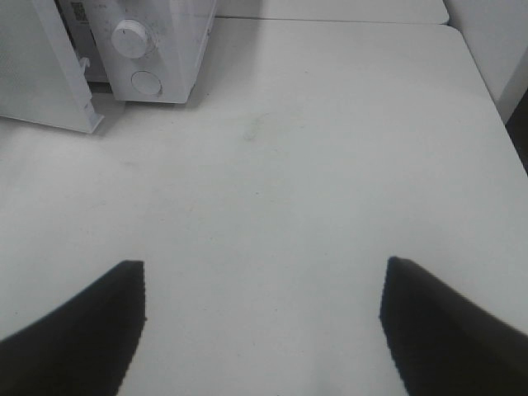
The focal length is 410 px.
From the fingertips, how far forward (along the gripper axis) is the microwave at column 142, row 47 (centimetres)?
Answer: 36.5 centimetres
what sideways move puts the gripper in line with the microwave (centimetres)?
Answer: left by 12.2 centimetres
